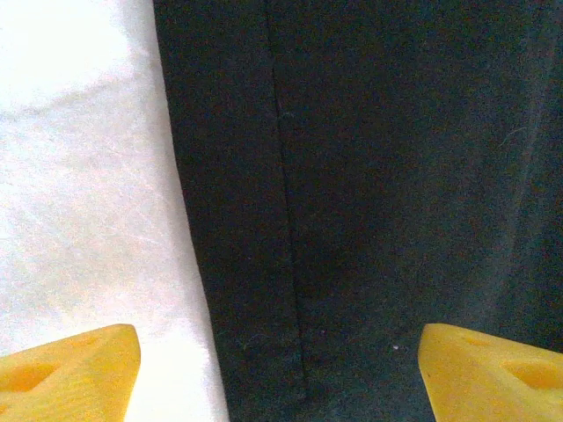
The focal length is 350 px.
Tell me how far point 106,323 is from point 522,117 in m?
0.198

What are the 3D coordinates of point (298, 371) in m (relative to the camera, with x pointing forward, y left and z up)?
(0.146, -0.009, -0.068)

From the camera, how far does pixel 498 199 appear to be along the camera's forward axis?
16.9 cm

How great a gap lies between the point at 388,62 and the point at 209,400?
0.484 ft

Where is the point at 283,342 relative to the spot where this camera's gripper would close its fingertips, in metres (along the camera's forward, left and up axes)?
(0.047, -0.002, -0.018)

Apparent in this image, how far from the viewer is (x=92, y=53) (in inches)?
3.71

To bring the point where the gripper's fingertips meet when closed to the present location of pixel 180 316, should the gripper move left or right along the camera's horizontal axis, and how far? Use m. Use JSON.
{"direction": "left", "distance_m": 0.035}

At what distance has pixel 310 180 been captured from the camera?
0.128 meters

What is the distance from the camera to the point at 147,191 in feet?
0.354

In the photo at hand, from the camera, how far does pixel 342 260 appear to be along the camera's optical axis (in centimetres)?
14.2

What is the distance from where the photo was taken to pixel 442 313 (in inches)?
6.83

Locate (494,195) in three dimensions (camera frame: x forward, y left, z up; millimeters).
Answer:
(169, -108, 8)

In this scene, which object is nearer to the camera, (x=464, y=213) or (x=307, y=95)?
(x=307, y=95)

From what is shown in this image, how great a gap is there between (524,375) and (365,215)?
3.08 inches

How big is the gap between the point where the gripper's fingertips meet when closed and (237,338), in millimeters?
44

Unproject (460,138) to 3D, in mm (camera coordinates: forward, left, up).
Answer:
(151, -81, 32)

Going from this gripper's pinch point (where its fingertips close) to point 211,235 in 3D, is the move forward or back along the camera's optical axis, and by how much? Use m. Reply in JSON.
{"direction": "forward", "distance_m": 0.026}

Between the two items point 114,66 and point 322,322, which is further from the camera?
point 322,322

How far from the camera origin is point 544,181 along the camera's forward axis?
188 millimetres

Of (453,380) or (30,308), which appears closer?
(453,380)

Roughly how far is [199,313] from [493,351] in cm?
9.1

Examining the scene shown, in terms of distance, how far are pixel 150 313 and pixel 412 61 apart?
135mm

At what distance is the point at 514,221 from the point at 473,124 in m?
0.066

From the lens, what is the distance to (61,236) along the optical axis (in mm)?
101

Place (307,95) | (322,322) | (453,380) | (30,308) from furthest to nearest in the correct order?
(322,322) > (307,95) > (30,308) > (453,380)

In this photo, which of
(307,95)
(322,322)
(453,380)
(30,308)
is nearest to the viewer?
(453,380)

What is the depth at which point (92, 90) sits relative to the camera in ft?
0.316
